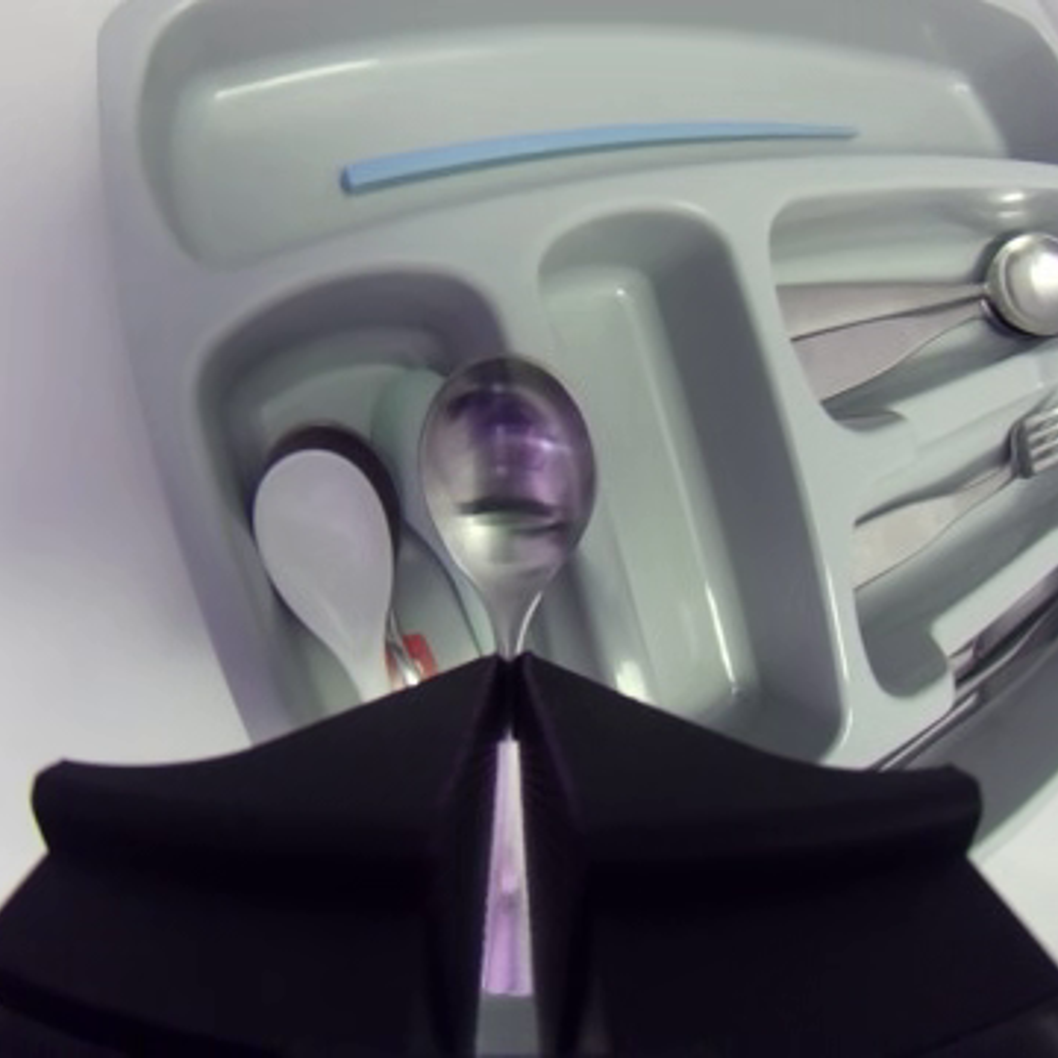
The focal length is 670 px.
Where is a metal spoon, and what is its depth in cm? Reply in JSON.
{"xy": [506, 474], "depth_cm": 10.0}
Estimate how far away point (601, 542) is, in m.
0.120
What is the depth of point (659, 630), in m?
0.156
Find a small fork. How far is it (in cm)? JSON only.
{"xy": [1044, 439], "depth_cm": 20.9}
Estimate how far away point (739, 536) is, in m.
0.149
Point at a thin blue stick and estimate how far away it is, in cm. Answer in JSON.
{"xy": [589, 139], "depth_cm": 16.1}
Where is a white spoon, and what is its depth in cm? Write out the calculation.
Position in the image: (330, 545)
Edges: (280, 594), (396, 551)
Size in the image = √((396 − 280)² + (594 − 551)²) = 124 px
Physical size ≈ 2.5 cm
Distance = focal length × physical size / size in the image = 670 × 2.5 / 124 = 13.5 cm
